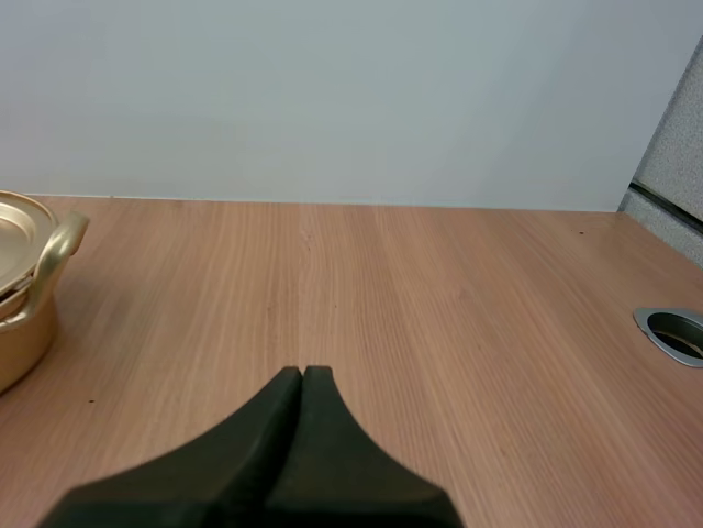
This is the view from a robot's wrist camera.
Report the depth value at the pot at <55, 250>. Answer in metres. The depth is 0.22 metres.
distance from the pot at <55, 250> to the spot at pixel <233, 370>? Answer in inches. About 5 inches, straight-line.
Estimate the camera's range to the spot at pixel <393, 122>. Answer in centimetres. Depth: 45 centimetres.
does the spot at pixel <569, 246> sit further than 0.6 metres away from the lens no
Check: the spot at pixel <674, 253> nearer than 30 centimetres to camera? no
